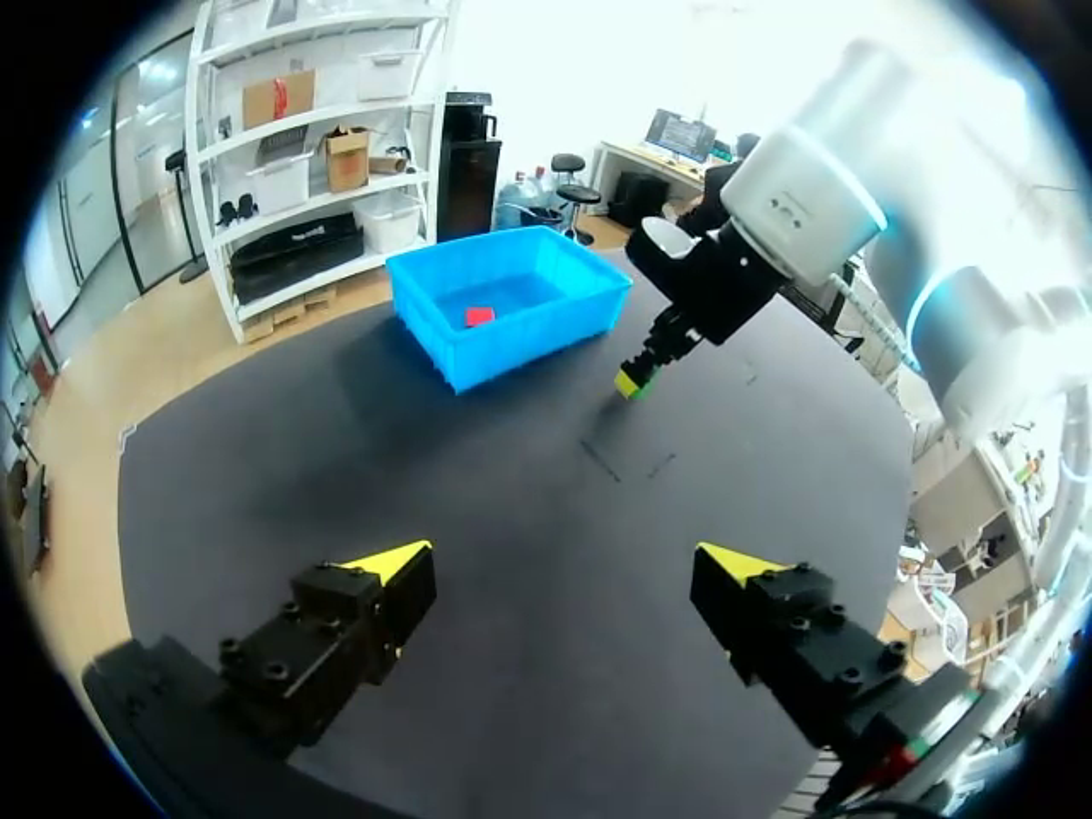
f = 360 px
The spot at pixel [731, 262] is 18.0 cm above the table.
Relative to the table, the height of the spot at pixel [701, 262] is 16.9 cm.
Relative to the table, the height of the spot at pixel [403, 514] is 0.0 cm.
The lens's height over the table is 25.0 cm.
